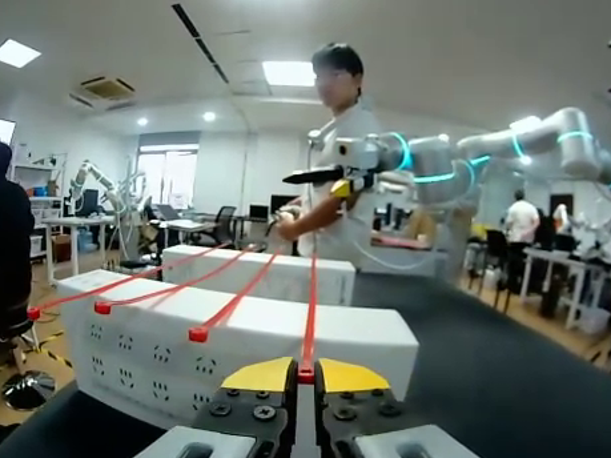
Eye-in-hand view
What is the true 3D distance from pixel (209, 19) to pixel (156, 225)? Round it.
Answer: about 1.94m
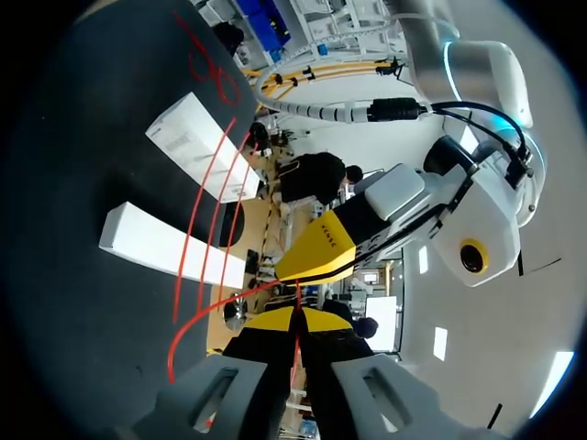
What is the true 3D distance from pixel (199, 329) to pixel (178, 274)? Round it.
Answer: about 0.22m
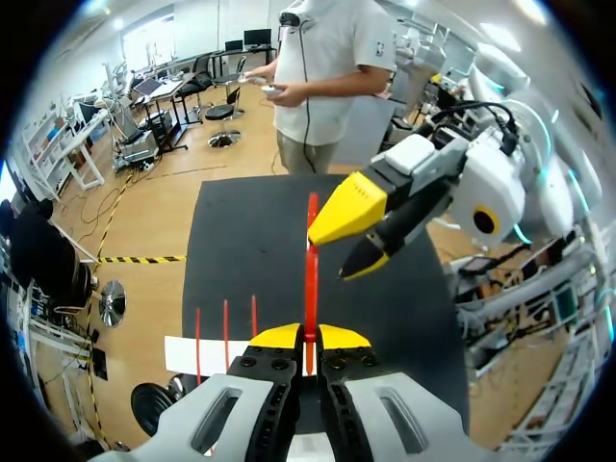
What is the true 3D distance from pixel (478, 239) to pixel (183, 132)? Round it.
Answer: about 2.88m
